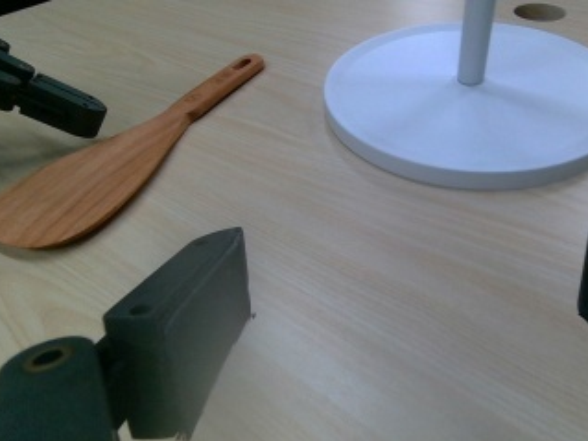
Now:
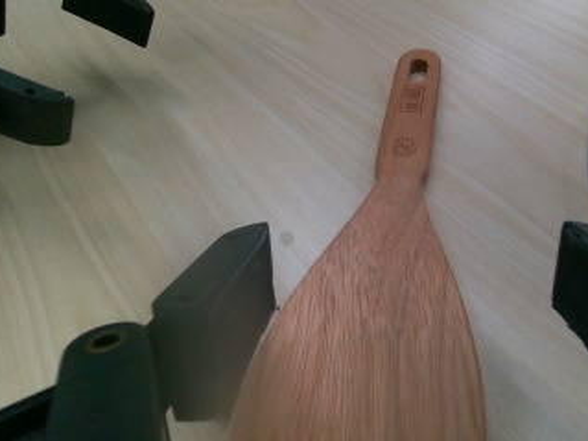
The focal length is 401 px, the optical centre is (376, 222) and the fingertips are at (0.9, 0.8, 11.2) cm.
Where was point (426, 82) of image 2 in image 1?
[240, 71]
